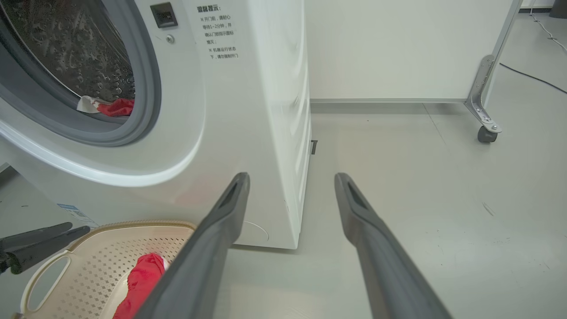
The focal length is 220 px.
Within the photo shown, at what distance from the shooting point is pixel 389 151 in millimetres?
704

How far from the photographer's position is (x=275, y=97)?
0.269m

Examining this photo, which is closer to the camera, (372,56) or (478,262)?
(478,262)

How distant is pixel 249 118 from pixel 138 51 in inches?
5.44

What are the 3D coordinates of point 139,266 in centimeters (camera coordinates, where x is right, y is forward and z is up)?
(-28.6, 42.8, -18.2)

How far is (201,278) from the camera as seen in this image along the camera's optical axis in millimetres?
65

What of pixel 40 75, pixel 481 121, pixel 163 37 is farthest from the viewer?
pixel 481 121

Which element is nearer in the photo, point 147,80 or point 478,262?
point 147,80

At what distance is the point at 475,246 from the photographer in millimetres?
457

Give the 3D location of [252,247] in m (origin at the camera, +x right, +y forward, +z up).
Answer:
(-0.074, 0.517, -0.171)

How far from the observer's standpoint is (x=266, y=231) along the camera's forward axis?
1.433ft

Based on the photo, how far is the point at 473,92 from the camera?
716mm

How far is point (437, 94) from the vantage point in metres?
0.748

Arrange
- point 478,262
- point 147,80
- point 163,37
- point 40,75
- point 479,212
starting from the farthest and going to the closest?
1. point 479,212
2. point 478,262
3. point 40,75
4. point 147,80
5. point 163,37

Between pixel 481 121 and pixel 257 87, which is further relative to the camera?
pixel 481 121

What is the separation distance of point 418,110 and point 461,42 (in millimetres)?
268

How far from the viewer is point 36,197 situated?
29.04 inches

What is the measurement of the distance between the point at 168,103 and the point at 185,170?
0.340ft

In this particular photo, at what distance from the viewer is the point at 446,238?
0.479 metres

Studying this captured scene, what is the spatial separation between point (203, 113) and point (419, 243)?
19.81 inches

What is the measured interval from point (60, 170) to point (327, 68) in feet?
2.461

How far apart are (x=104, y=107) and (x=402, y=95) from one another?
85.1 cm

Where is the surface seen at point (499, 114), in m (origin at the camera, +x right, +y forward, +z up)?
(0.796, 0.780, 0.222)
